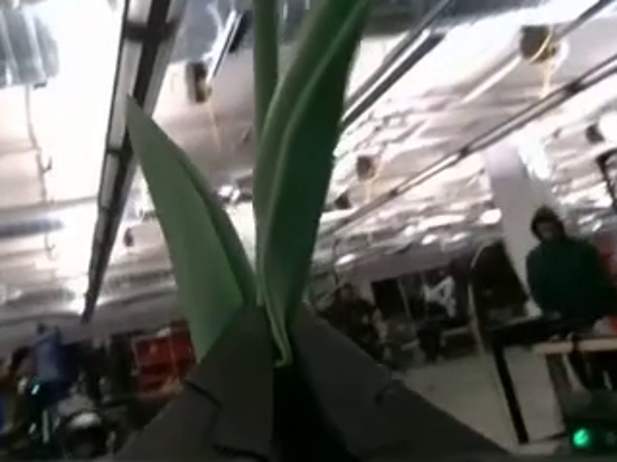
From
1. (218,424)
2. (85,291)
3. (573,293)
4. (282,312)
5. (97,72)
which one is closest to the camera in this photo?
(218,424)

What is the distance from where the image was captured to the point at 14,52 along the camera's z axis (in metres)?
2.659

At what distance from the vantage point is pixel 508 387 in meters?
4.687

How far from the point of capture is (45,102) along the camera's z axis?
3.564 m

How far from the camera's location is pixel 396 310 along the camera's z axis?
578.1cm

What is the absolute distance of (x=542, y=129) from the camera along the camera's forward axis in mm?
5471

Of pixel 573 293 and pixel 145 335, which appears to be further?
pixel 145 335

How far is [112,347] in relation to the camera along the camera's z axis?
4993 mm

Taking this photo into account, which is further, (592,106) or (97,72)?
(592,106)

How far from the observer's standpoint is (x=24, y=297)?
189.38 inches

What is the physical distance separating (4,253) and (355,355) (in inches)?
209.82

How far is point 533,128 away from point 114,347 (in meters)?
3.886

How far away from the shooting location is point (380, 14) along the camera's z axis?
363.9 centimetres

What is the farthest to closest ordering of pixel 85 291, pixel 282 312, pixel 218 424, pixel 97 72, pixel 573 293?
pixel 85 291, pixel 573 293, pixel 97 72, pixel 282 312, pixel 218 424

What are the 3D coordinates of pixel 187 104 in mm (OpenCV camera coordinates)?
(-821, -855, 4158)

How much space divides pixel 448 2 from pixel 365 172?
2312 millimetres

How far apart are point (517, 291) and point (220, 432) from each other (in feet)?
14.210

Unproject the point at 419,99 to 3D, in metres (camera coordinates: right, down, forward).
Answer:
(0.827, -1.016, 5.002)

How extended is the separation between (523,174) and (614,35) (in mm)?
1217

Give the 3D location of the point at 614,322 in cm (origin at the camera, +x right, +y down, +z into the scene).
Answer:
(168.4, 51.4, 380.8)

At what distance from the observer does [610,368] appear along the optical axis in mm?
3778

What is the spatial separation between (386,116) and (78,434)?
12.140ft

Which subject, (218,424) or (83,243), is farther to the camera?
(83,243)
